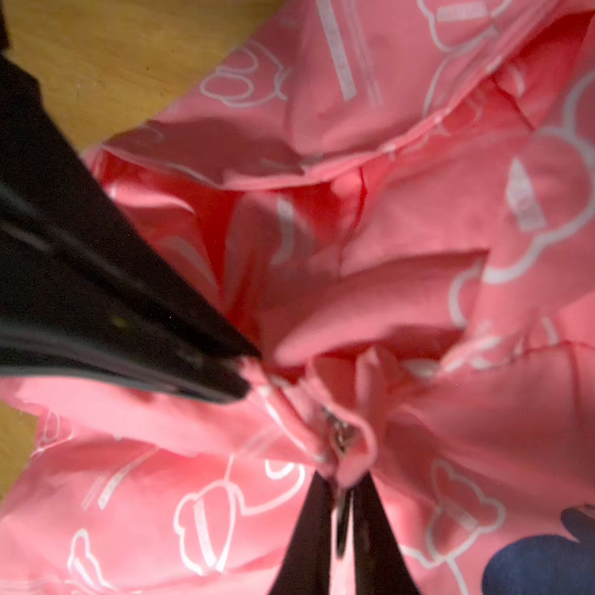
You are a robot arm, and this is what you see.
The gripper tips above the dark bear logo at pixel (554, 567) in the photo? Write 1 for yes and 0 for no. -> 1
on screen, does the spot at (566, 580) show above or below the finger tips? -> below
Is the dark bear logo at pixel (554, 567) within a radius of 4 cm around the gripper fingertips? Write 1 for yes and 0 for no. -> 0
